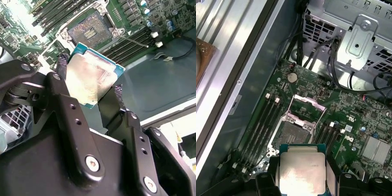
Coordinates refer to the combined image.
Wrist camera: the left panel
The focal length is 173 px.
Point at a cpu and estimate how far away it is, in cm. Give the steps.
Location: (93, 76)
Opposite edges: (67, 64), (108, 89)
Size in the image = sqrt((108 - 67)^2 + (89 - 64)^2) = 48 px
Physical size ≈ 4.1 cm
Distance from the camera = focal length * physical size / size in the image = 173 * 4.1 / 48 = 14.8 cm
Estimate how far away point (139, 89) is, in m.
0.264
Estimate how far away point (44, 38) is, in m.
0.302
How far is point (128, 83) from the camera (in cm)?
29.0
